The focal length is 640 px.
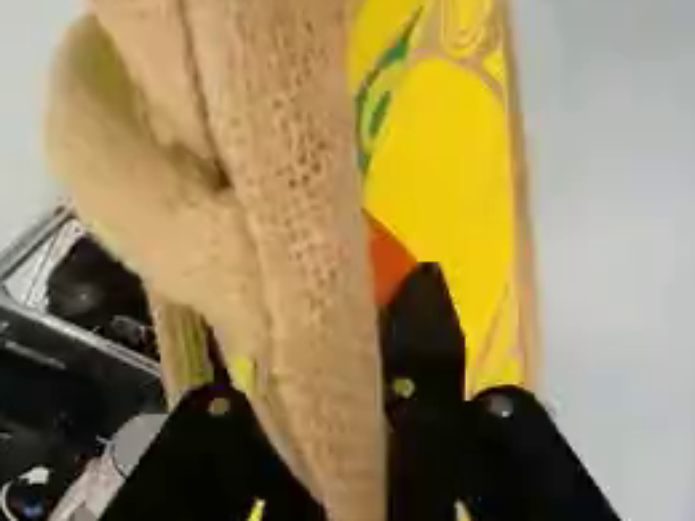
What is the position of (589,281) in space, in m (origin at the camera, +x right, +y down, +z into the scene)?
(0.359, 0.029, 0.965)

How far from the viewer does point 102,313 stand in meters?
0.80

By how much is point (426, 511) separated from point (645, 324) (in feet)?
3.24

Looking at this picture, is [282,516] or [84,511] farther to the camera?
[84,511]

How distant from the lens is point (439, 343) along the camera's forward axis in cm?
15.0

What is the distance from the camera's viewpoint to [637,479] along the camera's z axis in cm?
112.5

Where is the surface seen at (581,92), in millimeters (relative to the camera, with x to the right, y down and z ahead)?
(319, -228, 840)

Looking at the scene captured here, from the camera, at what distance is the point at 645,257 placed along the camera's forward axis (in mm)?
951

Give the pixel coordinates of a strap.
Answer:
(311, 100)

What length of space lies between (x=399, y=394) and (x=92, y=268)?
732 mm

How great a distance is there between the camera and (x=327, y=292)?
9.5 cm

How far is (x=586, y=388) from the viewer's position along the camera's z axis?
104.7 centimetres

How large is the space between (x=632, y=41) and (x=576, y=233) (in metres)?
0.28

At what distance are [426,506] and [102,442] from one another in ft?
1.79

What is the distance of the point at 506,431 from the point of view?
127 mm

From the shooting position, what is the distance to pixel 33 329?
605 mm
